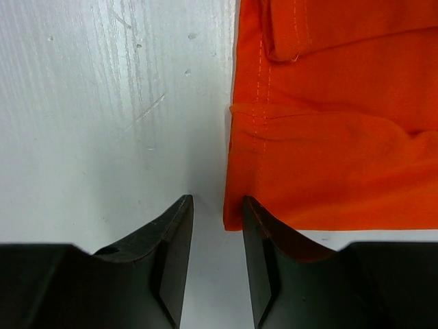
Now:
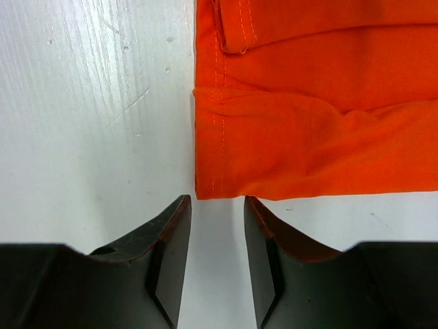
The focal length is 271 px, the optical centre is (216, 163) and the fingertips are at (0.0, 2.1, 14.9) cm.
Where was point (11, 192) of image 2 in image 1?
[7, 209]
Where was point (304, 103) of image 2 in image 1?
[363, 123]
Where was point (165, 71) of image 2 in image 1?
[184, 74]
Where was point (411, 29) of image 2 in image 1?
out of view
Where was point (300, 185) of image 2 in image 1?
[348, 217]
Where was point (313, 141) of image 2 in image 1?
[370, 168]
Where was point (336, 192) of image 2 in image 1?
[393, 227]
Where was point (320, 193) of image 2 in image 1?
[373, 227]
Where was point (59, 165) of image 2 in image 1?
[61, 181]
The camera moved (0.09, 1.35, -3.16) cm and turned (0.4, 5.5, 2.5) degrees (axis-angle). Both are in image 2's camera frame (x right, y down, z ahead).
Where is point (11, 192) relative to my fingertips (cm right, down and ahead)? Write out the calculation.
Match in image 1: (7, 209)
Lens distortion: small
Without the rotation = (7, 209) rotated by (-0.4, -5.5, -2.5) degrees = (-36, 225)
Shift in x = -36 - 11 = -47 px
Pixels from centre = -36 - 216 = -252 px
Depth = (focal length * move right - pixels from centre * move ahead) / shift = (271 * 0.09 - (-252) * (-3.16)) / (-47) = (24.39 - 796.32) / (-47) = -771.93 / (-47) = 16.4 cm
Right of the camera ≈ -12.6 cm
Down from the camera ≈ 1.8 cm
Offset = (right, down, depth) - fingertips = (-12.6, 1.8, 16.4) - (0.0, 2.1, 14.9) = (-12.6, -0.3, 1.5) cm
Is that point where the fingertips would close? no
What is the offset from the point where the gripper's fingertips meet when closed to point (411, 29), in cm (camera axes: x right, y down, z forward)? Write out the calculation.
Match in image 1: out of view, so can't triangulate
Depth by eye ≈ 16.7 cm
Right of the camera ≈ 12.2 cm
Down from the camera ≈ -8.4 cm
Offset = (right, down, depth) - fingertips = (12.2, -8.4, 16.7) - (0.0, 2.1, 14.9) = (12.2, -10.5, 1.8) cm
Is that point where the fingertips would close? no
